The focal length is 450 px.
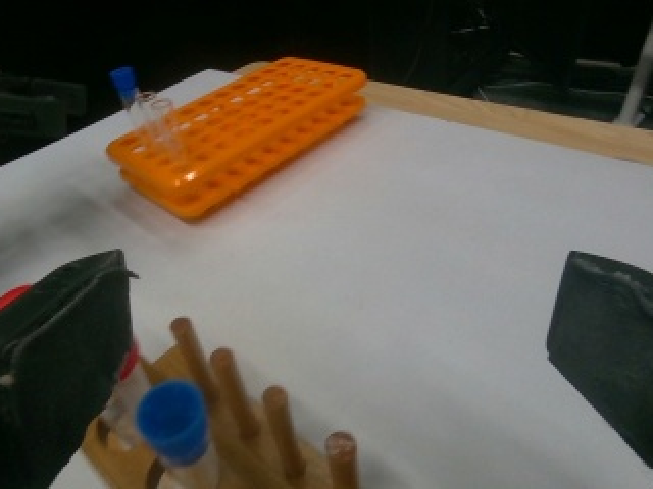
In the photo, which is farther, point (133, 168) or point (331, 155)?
point (331, 155)

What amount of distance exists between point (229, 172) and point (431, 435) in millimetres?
263

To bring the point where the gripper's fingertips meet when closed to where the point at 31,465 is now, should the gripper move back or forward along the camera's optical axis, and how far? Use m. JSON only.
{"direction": "back", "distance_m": 0.056}

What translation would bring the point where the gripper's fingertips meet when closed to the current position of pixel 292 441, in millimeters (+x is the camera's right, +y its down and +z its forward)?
(-13, 70, 58)

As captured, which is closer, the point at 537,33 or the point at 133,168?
the point at 133,168

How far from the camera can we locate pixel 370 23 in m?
1.508

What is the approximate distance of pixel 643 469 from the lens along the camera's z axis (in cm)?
20.0

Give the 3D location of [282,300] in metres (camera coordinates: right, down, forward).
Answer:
(-0.029, 0.037, 0.293)

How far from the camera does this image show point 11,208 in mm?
421

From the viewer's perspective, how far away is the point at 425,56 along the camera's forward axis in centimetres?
153.7

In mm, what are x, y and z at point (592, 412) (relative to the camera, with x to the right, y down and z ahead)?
(126, 80, 220)

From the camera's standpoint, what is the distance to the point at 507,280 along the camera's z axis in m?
0.288

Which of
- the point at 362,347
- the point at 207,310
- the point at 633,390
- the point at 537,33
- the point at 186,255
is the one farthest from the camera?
the point at 537,33

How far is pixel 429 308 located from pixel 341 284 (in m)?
0.058

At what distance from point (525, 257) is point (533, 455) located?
0.132 meters

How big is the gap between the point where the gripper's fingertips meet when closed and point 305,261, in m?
0.208

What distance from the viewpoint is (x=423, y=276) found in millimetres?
298

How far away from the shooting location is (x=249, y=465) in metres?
0.199

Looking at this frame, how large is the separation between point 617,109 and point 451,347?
1.795 m

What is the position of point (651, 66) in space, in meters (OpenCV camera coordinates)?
(0.976, -0.538, 1.404)

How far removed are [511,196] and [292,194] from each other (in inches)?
6.84

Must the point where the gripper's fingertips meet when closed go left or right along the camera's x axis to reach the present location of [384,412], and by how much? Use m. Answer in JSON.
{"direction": "right", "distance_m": 0.029}

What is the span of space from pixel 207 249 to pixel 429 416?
0.203 meters

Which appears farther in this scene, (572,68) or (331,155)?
(572,68)

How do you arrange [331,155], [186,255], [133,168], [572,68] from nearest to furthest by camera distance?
[186,255] → [133,168] → [331,155] → [572,68]

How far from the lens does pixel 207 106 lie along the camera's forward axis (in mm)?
434

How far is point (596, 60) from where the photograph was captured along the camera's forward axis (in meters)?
1.856
